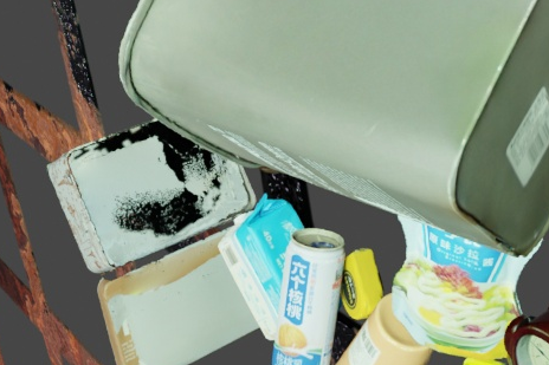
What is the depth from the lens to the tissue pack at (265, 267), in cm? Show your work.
Edges: (289, 202), (258, 328)
Physical size parallel to the image plane ≈ 12.9 cm
Size in the image = √((289 - 258)² + (328 - 202)²) = 130 px
Focal length ≈ 1090 px
Depth = focal length · physical size / size in the image = 1090 · 12.9 / 130 = 108.2 cm
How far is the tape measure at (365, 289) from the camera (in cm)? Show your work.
Edges: (360, 248), (360, 322)
Physical size parallel to the image plane ≈ 6.7 cm
Size in the image = 322 - 248 = 74 px
Depth = focal length · physical size / size in the image = 1090 · 6.7 / 74 = 98.7 cm
